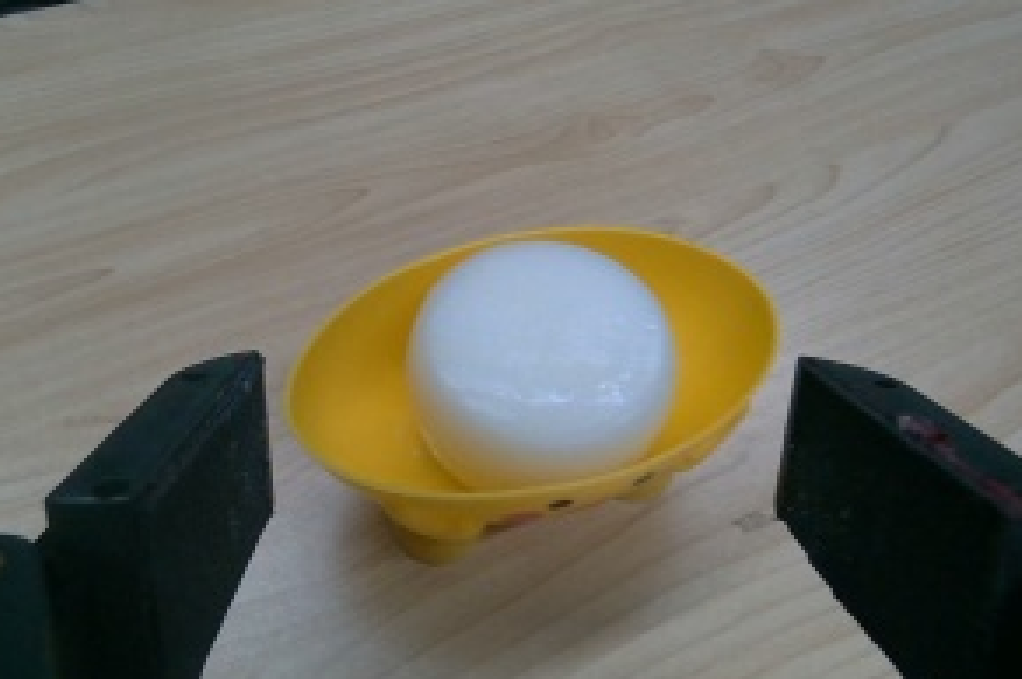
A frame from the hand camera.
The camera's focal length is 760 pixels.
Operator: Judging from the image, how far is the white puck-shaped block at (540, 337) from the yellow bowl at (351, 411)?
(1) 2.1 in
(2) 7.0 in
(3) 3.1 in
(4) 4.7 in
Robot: (1)
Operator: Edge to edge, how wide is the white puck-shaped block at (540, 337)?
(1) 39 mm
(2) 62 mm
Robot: (2)
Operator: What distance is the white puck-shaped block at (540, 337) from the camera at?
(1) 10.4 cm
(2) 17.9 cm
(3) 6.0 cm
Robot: (2)
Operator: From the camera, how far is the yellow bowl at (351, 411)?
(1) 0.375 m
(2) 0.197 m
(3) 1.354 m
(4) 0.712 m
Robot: (2)
